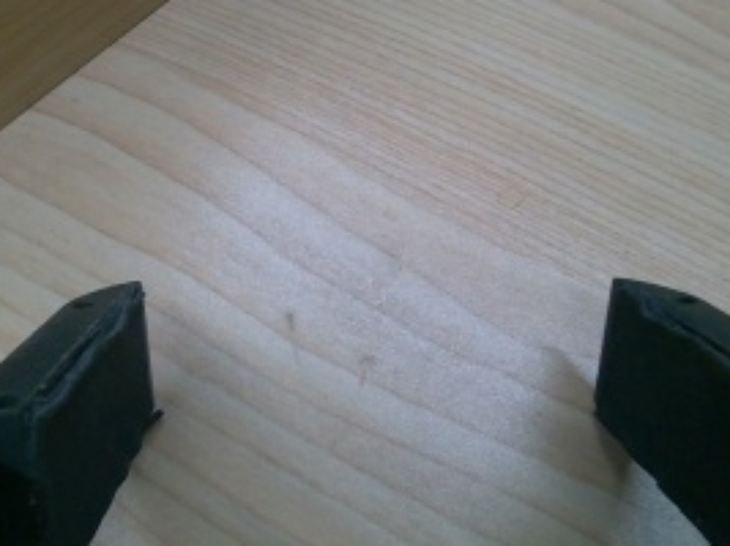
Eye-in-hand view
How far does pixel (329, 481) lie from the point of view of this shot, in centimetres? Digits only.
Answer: 9.6
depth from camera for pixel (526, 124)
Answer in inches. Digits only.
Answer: 5.4
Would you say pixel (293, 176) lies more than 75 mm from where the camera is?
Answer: yes
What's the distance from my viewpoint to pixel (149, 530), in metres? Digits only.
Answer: 0.090
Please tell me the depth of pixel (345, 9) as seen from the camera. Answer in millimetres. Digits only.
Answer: 153
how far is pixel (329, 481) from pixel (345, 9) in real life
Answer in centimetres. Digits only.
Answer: 11.7
